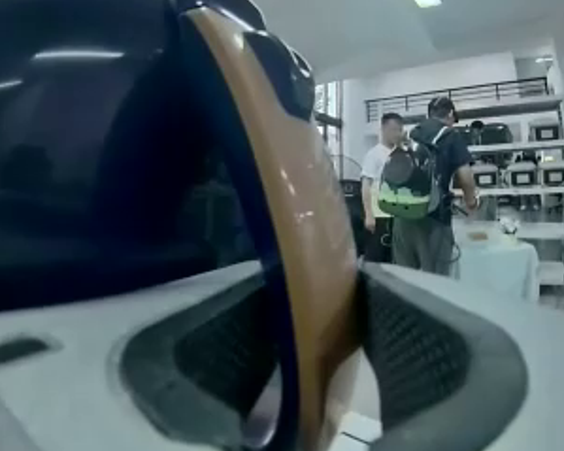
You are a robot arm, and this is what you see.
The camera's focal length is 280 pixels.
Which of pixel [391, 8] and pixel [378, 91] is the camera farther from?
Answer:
pixel [378, 91]
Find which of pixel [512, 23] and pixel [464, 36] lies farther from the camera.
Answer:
pixel [464, 36]
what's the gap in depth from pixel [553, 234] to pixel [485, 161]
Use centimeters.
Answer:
43
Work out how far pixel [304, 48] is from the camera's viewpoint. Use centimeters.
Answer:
298
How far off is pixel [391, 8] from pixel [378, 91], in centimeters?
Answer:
514
